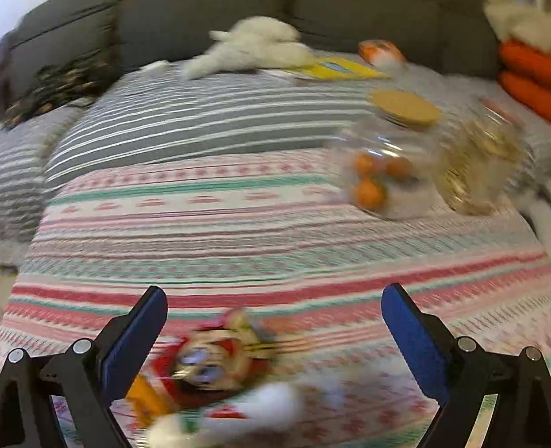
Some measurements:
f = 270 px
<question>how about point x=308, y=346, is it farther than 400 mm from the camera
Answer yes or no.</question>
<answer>No.</answer>
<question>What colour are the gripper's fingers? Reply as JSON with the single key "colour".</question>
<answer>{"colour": "black"}</answer>
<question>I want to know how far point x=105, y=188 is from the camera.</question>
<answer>336 mm.</answer>
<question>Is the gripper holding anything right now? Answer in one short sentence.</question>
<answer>No, the gripper's fingers are open with nothing held between them.</answer>
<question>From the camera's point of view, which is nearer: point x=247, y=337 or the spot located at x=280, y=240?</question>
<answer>Point x=247, y=337.</answer>
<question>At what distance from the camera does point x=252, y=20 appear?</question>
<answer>580 mm.</answer>
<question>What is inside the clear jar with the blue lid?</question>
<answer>The clear jar's lid is gold or tan rather than blue, and there are some orange things inside it.</answer>
